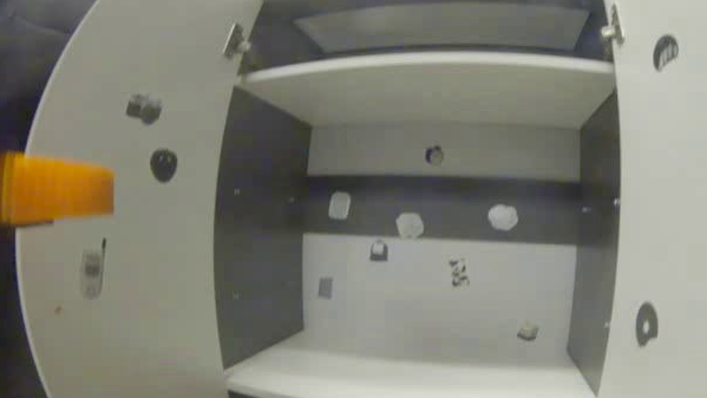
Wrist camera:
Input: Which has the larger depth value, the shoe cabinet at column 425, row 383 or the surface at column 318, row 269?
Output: The surface at column 318, row 269 is the more distant one.
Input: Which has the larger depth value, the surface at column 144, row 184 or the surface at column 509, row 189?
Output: The surface at column 509, row 189 is the more distant one.
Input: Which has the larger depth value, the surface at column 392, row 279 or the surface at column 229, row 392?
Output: The surface at column 392, row 279 is the more distant one.
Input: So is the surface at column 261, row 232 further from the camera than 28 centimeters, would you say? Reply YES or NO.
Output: YES
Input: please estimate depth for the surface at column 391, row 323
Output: Maybe 64.4 centimeters.
